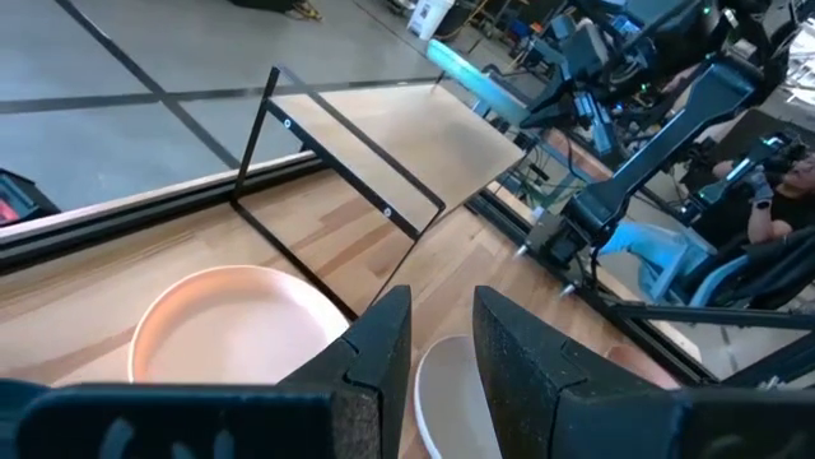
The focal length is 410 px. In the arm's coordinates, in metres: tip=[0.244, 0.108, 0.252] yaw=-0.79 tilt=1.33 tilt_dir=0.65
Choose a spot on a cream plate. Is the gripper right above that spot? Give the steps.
Cream plate: at (438, 395)
Spot straight below the gripper: below the picture
Offset right in the picture ≈ 0.163 m
Offset up in the picture ≈ 0.173 m
Picture right, in the arm's axes = (cos(yaw), sin(yaw)) = (cos(-0.79), sin(-0.79)) = (0.704, -0.710)
Picture up, in the arm's axes = (-sin(yaw), cos(yaw)) = (0.710, 0.704)
Move = offset right * picture right + offset up * picture up = 0.163 * (0.704, -0.710) + 0.173 * (0.710, 0.704) = (0.238, 0.006) m
New position = tip + move = (0.244, 0.108) + (0.238, 0.006) = (0.482, 0.114) m
Distance to move = sqrt(0.238^2 + 0.006^2) = 0.238 m
Lined up (within 0.02 m)? 0.238 >= 0.02, so no
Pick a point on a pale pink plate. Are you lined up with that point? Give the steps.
Pale pink plate: at (218, 324)
Spot straight below the gripper: below the picture
Offset right in the picture ≈ -0.066 m
Offset up in the picture ≈ 0.171 m
Picture right, in the arm's axes = (cos(yaw), sin(yaw)) = (cos(-0.79), sin(-0.79)) = (0.704, -0.710)
Picture up, in the arm's axes = (-sin(yaw), cos(yaw)) = (0.710, 0.704)
Move = offset right * picture right + offset up * picture up = -0.066 * (0.704, -0.710) + 0.171 * (0.710, 0.704) = (0.075, 0.167) m
New position = tip + move = (0.244, 0.108) + (0.075, 0.167) = (0.319, 0.275) m
Distance to move = sqrt(0.075^2 + 0.167^2) = 0.183 m
Lined up (within 0.02 m)? 0.183 >= 0.02, so no
